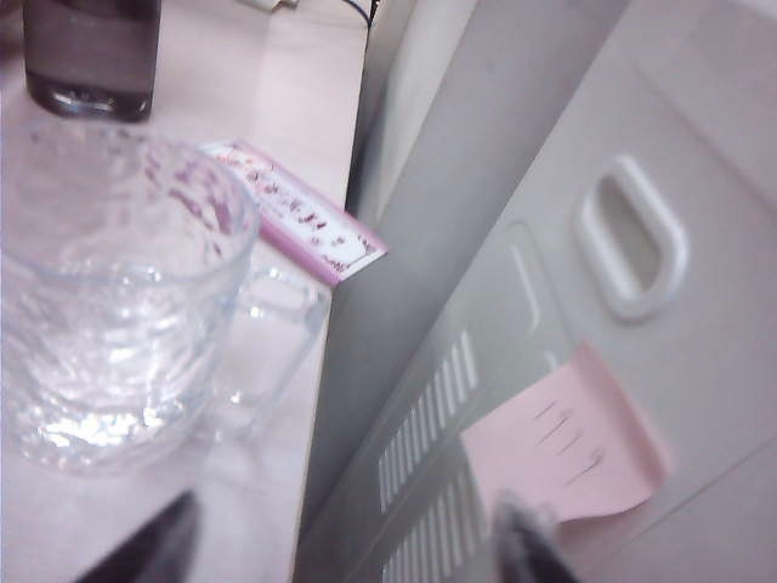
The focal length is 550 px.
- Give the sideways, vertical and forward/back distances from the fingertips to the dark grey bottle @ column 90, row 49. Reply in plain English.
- The move is 0.168 m to the left, 0.048 m up and 0.274 m forward.
